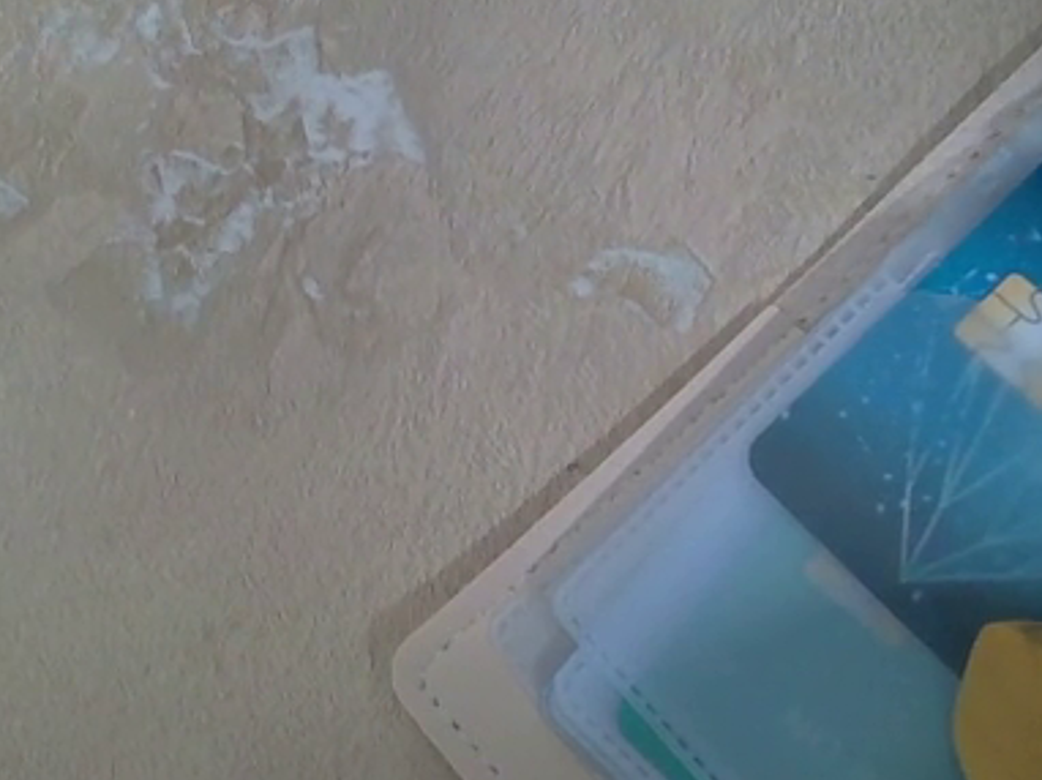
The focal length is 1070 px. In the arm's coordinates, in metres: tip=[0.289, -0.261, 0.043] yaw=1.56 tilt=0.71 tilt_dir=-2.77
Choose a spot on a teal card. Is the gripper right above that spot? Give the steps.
Teal card: pixel (822, 724)
Spot straight below the gripper: (495, 643)
Offset right in the picture ≈ 0.033 m
Offset up in the picture ≈ -0.005 m
Picture right, in the arm's axes = (cos(yaw), sin(yaw)) = (cos(1.56), sin(1.56)) = (0.011, 1.000)
Picture up, in the arm's axes = (-sin(yaw), cos(yaw)) = (-1.000, 0.011)
Move = offset right × picture right + offset up × picture up = 0.033 × (0.011, 1.000) + (-0.005) × (-1.000, 0.011) = (0.005, 0.033) m
New position = tip + move = (0.289, -0.261) + (0.005, 0.033) = (0.294, -0.228) m
Length of the move = √(0.005² + 0.033²) = 0.033 m
Lined up (within 0.02 m)? 0.033 ≥ 0.02, so no
